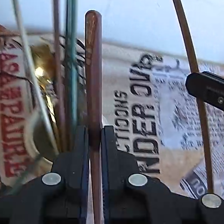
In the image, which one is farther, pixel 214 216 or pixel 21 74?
pixel 21 74

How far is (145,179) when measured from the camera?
0.273ft

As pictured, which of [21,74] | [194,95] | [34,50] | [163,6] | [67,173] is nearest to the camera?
[67,173]

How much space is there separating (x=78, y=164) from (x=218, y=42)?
1.353 feet

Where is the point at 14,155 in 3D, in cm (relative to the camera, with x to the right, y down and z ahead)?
(-13.4, 6.5, 30.8)

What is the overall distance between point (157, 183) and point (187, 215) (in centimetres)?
1.7

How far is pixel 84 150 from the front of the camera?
10.2cm

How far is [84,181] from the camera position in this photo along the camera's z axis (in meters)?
0.085

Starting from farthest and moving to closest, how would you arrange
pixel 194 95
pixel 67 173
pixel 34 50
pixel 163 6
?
pixel 163 6 → pixel 34 50 → pixel 194 95 → pixel 67 173

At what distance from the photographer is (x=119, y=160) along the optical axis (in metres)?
0.095

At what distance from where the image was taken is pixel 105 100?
0.396 meters

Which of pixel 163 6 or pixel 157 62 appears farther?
pixel 157 62

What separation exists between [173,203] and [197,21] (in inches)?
14.68

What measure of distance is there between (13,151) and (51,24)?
0.216m

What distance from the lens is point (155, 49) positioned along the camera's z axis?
42.3 centimetres

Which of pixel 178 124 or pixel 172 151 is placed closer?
pixel 172 151

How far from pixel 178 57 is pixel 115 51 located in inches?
4.74

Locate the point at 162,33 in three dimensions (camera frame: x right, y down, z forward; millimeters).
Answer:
(90, -135, 392)

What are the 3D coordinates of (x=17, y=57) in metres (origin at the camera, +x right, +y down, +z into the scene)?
(-0.169, -0.093, 0.391)

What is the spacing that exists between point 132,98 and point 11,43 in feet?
0.747

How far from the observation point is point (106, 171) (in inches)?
3.52

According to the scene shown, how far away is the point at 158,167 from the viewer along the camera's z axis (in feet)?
1.148

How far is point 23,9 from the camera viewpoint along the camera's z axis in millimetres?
340
